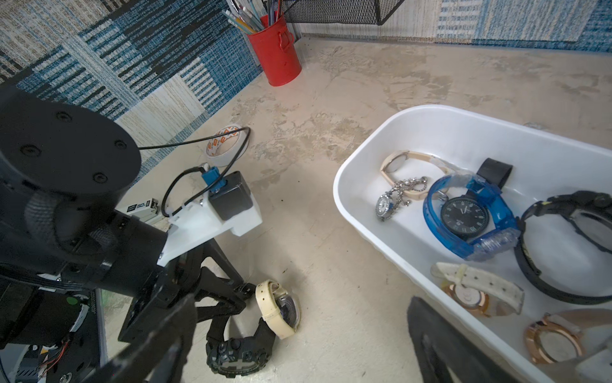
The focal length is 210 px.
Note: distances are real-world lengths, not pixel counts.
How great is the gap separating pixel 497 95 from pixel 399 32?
276mm

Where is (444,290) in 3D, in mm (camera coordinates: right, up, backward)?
(132, -87, -199)

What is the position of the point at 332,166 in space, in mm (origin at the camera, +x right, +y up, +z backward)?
(48, 34, -337)

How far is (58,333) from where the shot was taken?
1.018ft

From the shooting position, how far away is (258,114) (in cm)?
50.0

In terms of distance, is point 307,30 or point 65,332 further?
point 307,30

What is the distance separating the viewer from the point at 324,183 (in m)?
0.325

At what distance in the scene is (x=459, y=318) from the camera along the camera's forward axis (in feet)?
0.481

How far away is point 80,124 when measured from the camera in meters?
0.129

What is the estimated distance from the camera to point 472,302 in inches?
7.44

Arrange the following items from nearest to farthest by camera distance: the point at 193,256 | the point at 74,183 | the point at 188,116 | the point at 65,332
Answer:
the point at 74,183, the point at 193,256, the point at 65,332, the point at 188,116

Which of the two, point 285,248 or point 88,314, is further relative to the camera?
point 88,314

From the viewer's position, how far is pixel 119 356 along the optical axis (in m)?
0.064

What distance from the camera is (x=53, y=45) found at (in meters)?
0.418

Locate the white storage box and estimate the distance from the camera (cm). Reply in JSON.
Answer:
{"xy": [344, 185], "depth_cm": 24.6}

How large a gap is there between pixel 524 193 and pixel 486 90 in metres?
0.172

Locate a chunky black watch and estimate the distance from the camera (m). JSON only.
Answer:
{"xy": [236, 354], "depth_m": 0.196}

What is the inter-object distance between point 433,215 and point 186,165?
48.8cm

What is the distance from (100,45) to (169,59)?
130 mm
